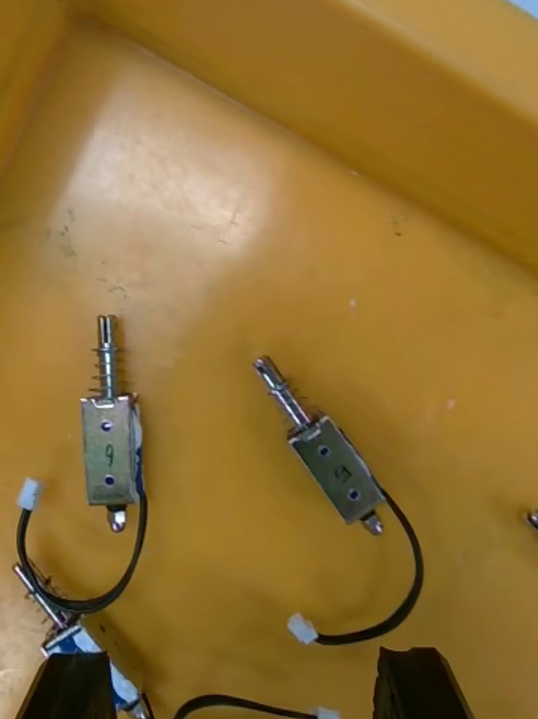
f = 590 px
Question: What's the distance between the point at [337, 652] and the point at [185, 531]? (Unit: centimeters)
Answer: approximately 6.3 cm

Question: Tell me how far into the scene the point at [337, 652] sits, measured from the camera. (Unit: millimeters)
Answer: approximately 185 mm

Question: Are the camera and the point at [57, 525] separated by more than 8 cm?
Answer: yep

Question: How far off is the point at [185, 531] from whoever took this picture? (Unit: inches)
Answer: approximately 7.1 in

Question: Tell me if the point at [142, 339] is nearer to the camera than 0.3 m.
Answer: yep

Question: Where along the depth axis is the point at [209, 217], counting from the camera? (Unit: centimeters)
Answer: approximately 17.5 cm

